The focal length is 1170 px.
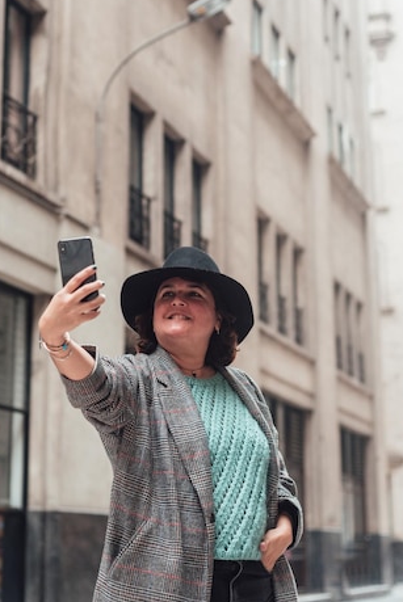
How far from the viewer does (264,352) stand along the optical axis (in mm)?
22496

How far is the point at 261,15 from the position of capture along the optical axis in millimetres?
24254

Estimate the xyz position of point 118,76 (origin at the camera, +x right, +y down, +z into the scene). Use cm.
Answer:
(-113, -307, 1592)

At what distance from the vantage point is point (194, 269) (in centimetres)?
359

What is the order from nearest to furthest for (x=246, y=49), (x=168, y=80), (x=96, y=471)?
(x=96, y=471), (x=168, y=80), (x=246, y=49)

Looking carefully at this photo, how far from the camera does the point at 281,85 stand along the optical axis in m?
25.2

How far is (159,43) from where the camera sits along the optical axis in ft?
58.9

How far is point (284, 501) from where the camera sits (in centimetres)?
359

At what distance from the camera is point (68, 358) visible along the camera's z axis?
300cm

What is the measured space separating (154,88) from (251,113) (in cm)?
514

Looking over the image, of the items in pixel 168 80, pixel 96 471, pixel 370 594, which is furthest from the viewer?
pixel 370 594

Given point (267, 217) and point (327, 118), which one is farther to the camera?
point (327, 118)

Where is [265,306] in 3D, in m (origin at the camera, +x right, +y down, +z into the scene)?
(1.28, 0.10, 23.41)

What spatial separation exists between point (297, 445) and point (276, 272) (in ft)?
12.2

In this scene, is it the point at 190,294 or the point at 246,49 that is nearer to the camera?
the point at 190,294

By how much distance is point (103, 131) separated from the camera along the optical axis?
1522 centimetres

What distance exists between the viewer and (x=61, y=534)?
525 inches

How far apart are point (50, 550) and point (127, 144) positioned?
5840 millimetres

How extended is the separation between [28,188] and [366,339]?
20337mm

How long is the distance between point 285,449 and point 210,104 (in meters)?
7.50

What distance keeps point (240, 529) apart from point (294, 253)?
23346mm

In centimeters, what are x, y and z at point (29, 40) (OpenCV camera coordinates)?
(-213, -324, 1439)

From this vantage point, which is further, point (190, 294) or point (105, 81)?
point (105, 81)
